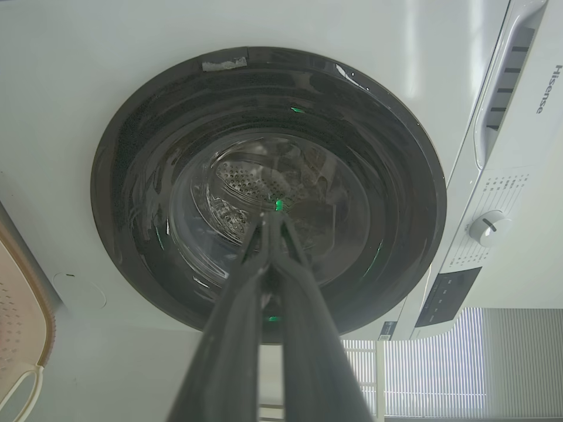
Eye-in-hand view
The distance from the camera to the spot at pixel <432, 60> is 31.3 centimetres.
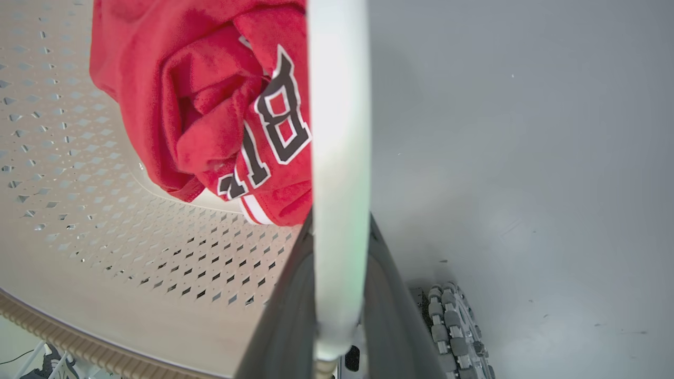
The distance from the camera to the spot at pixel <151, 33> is 13.8 centimetres.
